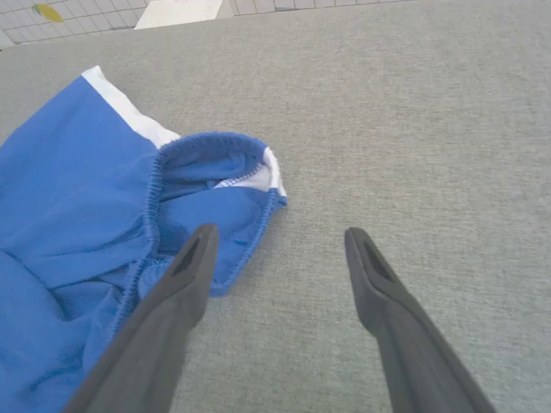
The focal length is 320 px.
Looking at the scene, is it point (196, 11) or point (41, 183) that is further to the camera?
point (196, 11)

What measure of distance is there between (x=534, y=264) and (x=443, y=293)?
46 mm

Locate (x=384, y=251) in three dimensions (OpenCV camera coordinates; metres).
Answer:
(0.058, 0.024, 0.172)

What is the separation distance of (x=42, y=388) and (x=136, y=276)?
0.075 m

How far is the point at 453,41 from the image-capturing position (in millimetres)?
241

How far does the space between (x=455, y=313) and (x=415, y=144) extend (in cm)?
10.1

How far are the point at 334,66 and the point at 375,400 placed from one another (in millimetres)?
223

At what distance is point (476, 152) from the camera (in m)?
0.189

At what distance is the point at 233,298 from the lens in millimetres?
176

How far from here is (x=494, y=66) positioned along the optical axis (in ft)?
0.725

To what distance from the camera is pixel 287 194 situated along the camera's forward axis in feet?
0.652

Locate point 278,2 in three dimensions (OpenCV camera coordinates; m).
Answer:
(0.009, -0.497, 0.772)

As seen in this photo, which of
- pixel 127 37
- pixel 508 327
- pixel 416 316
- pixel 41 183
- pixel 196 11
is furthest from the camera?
pixel 196 11

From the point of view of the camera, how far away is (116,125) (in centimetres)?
24.5

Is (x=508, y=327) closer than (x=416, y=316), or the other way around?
(x=416, y=316)

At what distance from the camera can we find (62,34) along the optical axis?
37.81 inches

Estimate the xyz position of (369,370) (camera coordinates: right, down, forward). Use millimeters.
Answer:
(44, 76, 150)

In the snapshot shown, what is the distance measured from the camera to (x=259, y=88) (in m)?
0.252

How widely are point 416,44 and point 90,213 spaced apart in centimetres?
26.2

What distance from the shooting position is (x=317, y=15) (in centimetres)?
29.5

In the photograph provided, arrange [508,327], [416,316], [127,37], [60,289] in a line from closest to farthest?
1. [416,316]
2. [508,327]
3. [60,289]
4. [127,37]

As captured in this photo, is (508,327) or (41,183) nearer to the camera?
(508,327)

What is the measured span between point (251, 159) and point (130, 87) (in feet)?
0.573
